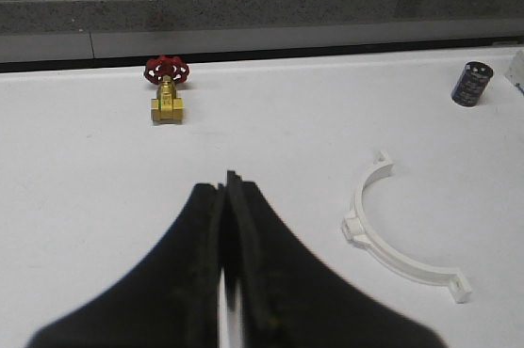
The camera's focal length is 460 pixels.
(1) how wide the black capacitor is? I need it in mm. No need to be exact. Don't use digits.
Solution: twenty-eight millimetres
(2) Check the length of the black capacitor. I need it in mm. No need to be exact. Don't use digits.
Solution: fifty-one millimetres
